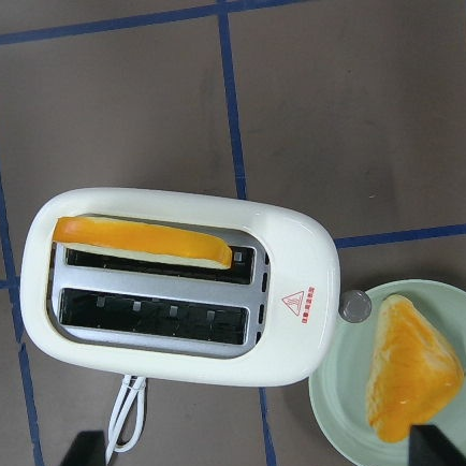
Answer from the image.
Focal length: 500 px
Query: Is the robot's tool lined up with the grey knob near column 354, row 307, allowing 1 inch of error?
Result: no
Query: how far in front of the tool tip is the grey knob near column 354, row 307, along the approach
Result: 199 millimetres
